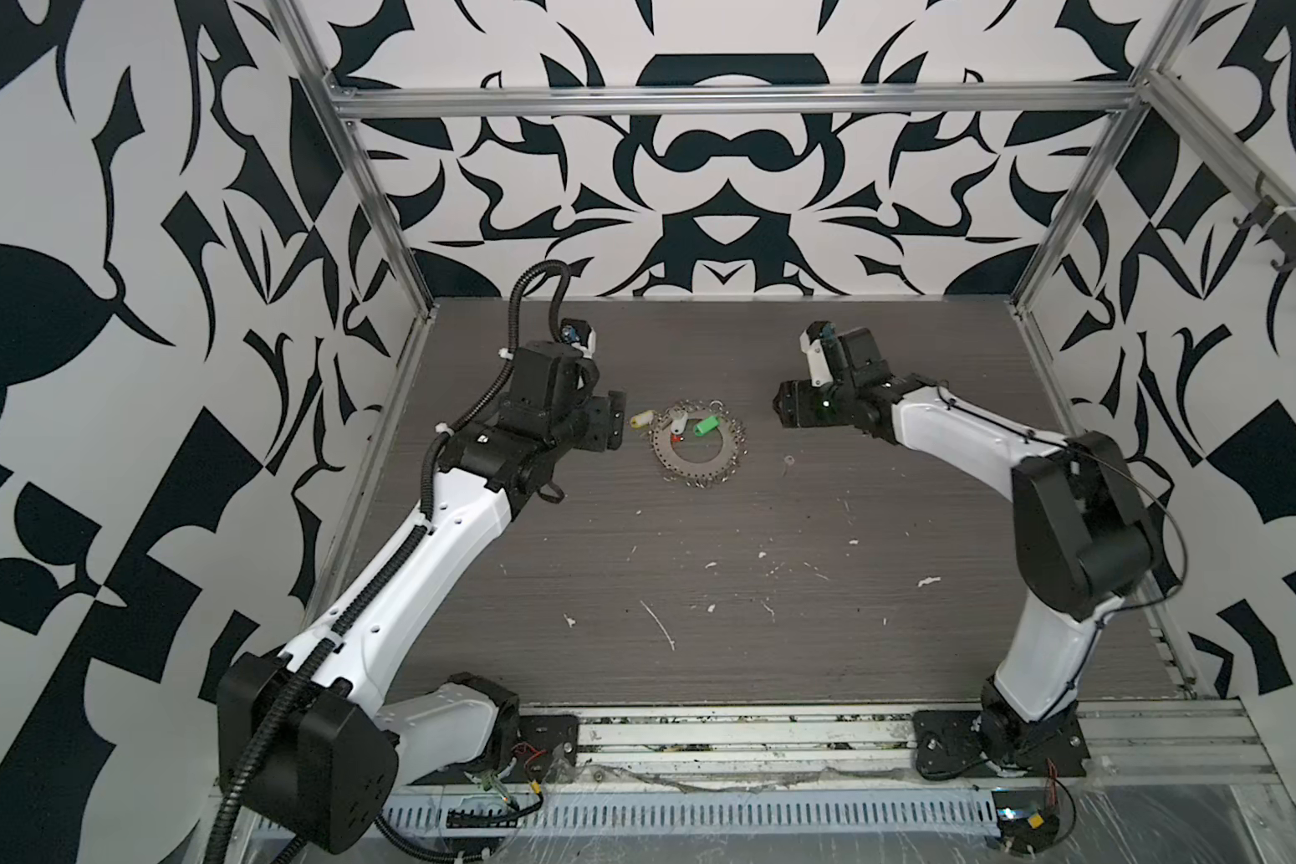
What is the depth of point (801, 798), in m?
0.728
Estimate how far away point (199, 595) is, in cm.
71.4
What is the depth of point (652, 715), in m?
0.786
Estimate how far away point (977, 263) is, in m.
1.220
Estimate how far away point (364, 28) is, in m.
0.874
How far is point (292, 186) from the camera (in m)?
0.883
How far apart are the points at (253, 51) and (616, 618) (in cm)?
87.6
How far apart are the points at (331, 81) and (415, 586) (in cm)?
80.6
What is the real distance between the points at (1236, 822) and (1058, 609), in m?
0.494
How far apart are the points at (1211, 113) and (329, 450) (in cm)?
132.1
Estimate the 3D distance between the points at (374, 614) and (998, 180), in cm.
109.5
